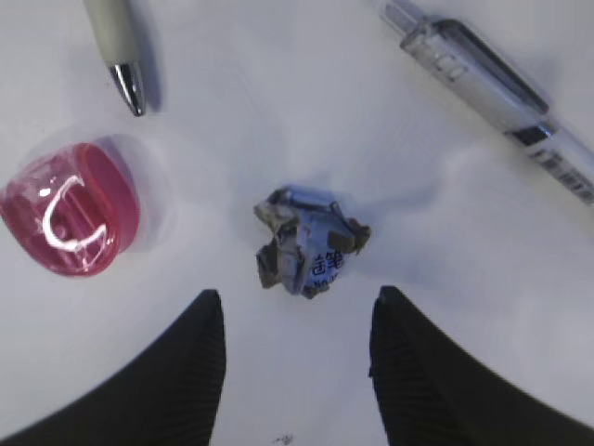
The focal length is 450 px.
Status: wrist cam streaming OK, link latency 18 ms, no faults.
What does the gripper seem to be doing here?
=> It seems to be lining up to pick up the small item between its fingers.
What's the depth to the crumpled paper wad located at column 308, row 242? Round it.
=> ~14 cm
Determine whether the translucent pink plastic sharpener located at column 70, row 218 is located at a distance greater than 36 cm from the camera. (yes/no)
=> no
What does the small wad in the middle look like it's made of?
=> It looks like crumpled paper with some printing on it.
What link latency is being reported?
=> 18 ms
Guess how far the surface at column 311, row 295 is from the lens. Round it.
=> ~15 cm
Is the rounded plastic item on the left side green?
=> No, it's pinkish red.
